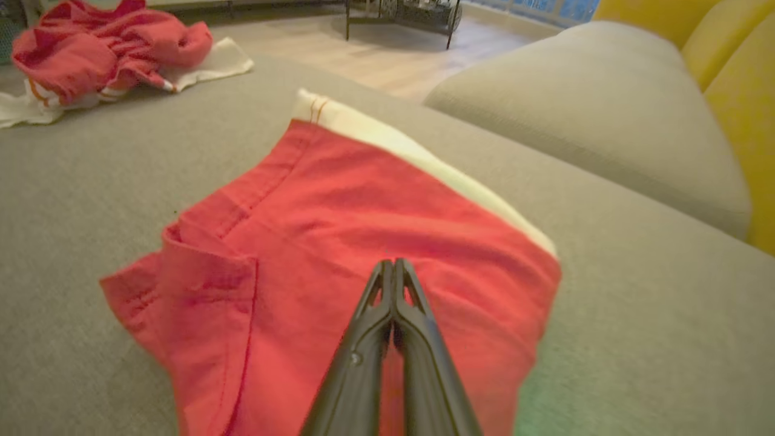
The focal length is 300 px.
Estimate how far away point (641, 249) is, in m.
0.210
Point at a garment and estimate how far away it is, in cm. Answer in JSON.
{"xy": [364, 200], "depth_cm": 13.7}
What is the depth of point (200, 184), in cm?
20.4
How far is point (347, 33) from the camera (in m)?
1.912
